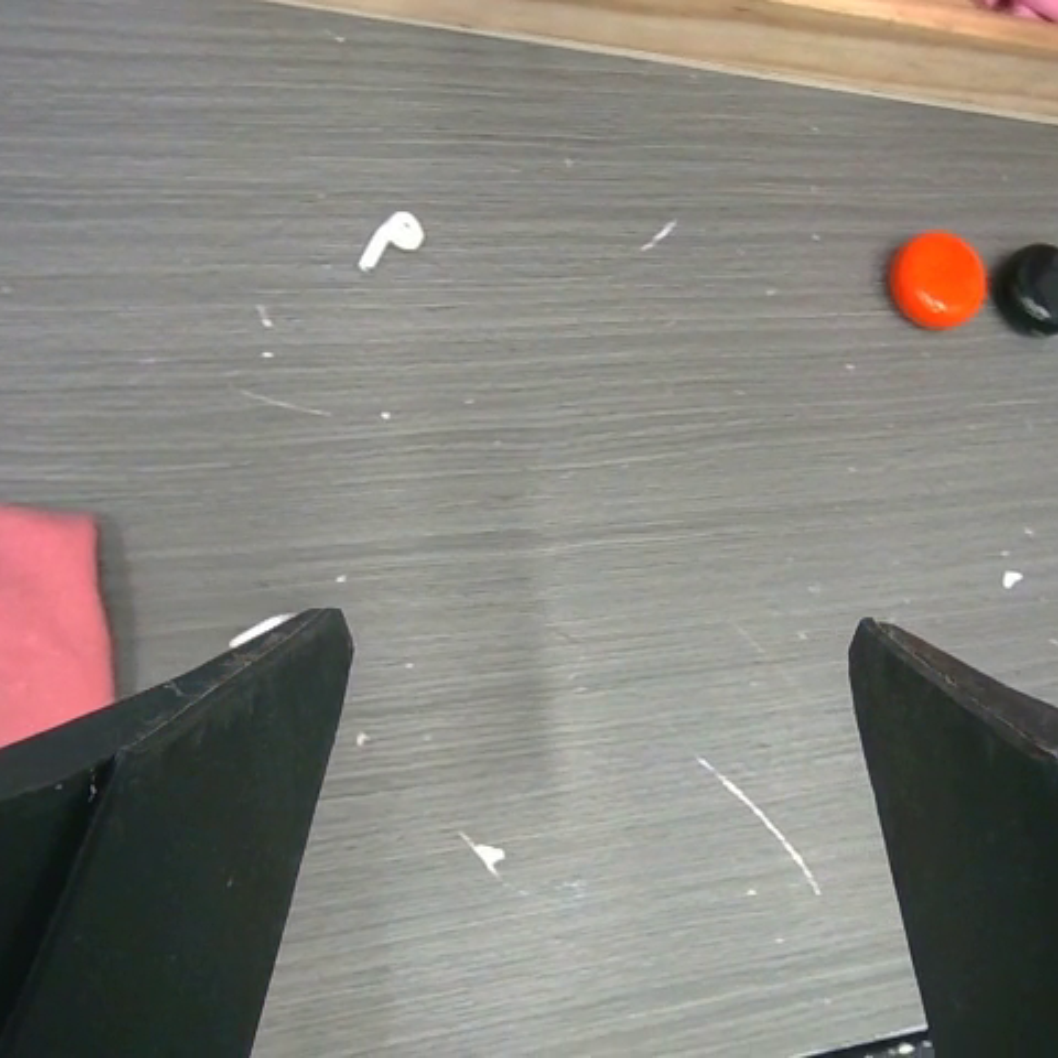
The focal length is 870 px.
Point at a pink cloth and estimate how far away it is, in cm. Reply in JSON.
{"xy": [7, 660], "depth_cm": 30.3}
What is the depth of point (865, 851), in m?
0.380
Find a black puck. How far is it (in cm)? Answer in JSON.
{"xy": [1041, 287], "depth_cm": 43.7}
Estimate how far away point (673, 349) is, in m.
0.407
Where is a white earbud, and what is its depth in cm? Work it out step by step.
Pixel: (400, 232)
Endpoints: (365, 250), (419, 224)
Apparent span = sqrt((419 - 365)^2 + (250 - 224)^2) = 60 px
Actual span ≈ 2.7 cm
Distance from the camera = focal length * actual span / apparent span = 870 * 2.7 / 60 = 39.1 cm
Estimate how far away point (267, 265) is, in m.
0.373
